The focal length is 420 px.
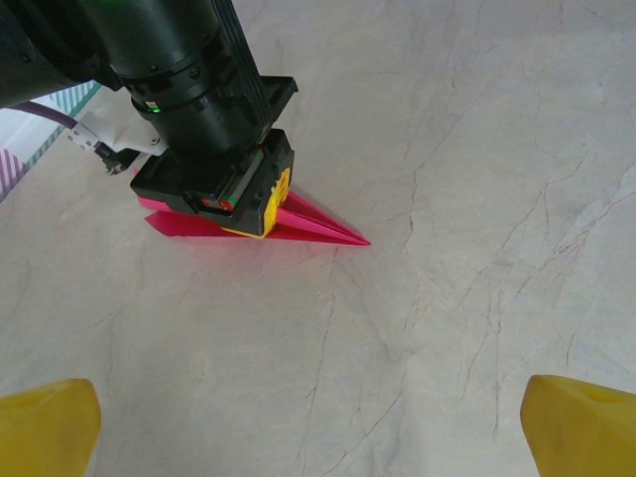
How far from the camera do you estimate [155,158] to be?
251 mm

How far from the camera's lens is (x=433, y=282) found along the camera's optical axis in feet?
0.87

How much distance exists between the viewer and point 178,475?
0.25 metres

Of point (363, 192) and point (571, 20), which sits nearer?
point (363, 192)

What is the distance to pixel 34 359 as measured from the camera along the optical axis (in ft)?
1.09

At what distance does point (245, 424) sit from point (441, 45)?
0.35 meters

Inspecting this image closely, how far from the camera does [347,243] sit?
296 millimetres

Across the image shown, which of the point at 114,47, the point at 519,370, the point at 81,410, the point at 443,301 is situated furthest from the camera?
the point at 443,301

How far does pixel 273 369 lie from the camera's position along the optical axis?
265mm

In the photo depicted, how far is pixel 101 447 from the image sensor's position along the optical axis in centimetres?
27.2

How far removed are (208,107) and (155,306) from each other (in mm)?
180

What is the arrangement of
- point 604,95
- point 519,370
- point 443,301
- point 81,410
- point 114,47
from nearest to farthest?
point 81,410 → point 114,47 → point 519,370 → point 443,301 → point 604,95

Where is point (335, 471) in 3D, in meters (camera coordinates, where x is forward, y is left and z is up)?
(0.223, -0.009, -0.124)

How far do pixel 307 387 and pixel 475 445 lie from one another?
9.6cm

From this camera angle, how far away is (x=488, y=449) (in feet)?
0.68

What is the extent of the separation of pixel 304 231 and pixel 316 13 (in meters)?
0.31

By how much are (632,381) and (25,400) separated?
0.25 metres

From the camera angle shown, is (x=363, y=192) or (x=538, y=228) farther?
(x=363, y=192)

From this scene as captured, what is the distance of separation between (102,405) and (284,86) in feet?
0.82

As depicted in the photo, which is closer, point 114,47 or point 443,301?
point 114,47

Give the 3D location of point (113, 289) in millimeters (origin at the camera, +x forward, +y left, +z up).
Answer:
(346, 171, -43)

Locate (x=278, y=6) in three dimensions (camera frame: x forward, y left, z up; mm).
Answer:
(517, 48, 285)

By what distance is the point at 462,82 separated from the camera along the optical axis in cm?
35.0
